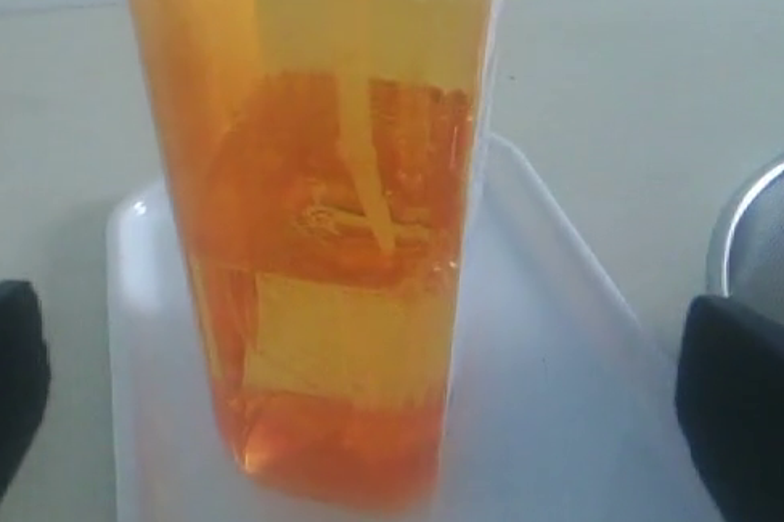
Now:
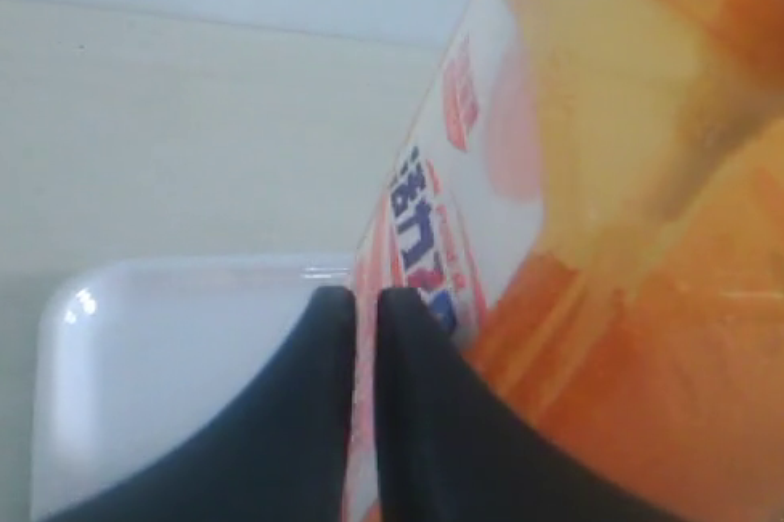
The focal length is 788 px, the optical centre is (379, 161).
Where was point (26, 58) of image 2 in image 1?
[138, 51]
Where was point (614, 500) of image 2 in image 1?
on the gripper
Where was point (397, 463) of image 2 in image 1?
on the gripper
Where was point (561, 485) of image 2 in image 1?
on the gripper
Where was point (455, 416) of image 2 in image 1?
on the gripper
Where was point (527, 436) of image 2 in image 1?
on the gripper
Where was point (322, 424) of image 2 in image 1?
on the gripper
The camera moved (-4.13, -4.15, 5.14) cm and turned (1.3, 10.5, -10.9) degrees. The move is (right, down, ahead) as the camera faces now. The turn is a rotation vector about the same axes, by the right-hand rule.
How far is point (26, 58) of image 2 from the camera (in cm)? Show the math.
Same point in image 1: (138, 51)
Lens distortion: small
With the camera's turn undone = (138, 51) rotated by (-1.3, -10.5, 10.9) degrees = (-3, 1)
Shift in y = 1 - 58 = -57 px
Pixels from centre = 1 - 161 = -160 px
Depth = (focal length * move down - pixels from centre * move ahead) / shift = (788 * (-4.15) - (-160) * 5.14) / (-57) = (-3270.2 - (-822.4)) / (-57) = -2447.8 / (-57) = 42.9 cm
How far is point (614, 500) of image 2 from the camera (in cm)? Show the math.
Same point in image 1: it moves with the camera, so can't triangulate
Depth by eye: about 6.4 cm
